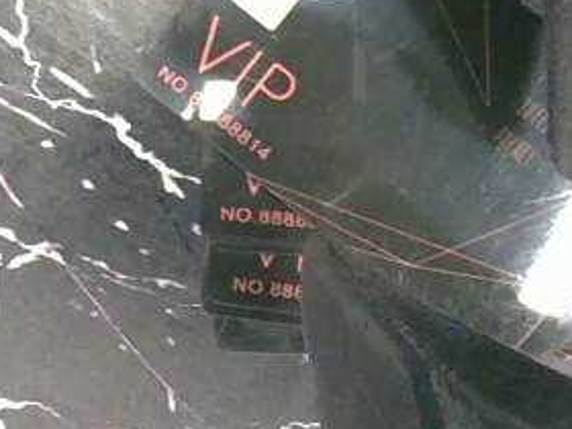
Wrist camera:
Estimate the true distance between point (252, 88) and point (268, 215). 24 millimetres
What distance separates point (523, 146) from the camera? 167 millimetres
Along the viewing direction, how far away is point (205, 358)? 183 millimetres
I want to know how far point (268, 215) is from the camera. 171 millimetres
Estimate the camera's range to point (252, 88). 165 millimetres
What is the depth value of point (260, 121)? 166 millimetres
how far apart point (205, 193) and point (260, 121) 18 millimetres
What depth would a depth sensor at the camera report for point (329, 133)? 167 millimetres
